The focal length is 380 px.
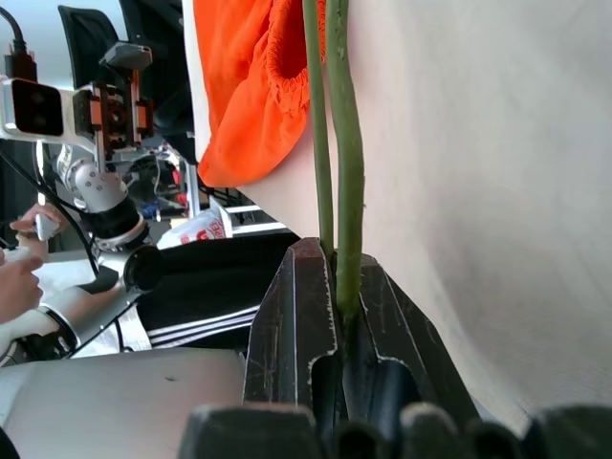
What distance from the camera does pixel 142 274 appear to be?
1.457ft

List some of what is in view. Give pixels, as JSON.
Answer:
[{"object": "wire", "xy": [346, 143]}]

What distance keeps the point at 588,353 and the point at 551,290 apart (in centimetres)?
1.5

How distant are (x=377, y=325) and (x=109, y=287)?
43.3cm

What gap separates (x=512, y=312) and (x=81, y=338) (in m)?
0.435

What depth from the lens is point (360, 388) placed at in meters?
0.064

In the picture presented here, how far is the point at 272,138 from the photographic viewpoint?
0.227 metres

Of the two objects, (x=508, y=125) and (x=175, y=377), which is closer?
(x=508, y=125)

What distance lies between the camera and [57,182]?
14.81 inches

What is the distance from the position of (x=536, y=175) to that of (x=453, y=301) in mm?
46

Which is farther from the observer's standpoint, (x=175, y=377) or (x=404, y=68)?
(x=175, y=377)

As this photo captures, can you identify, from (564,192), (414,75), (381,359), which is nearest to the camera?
(381,359)

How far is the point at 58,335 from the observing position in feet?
1.283

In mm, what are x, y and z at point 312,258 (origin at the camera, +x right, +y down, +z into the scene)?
(2, 6, 77)

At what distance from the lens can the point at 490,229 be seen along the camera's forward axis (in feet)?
0.336

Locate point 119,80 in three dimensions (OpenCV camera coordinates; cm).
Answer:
(-15.4, -12.5, 31.8)

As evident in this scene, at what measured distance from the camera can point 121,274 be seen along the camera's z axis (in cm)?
43.3

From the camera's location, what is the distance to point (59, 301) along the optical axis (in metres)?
0.402
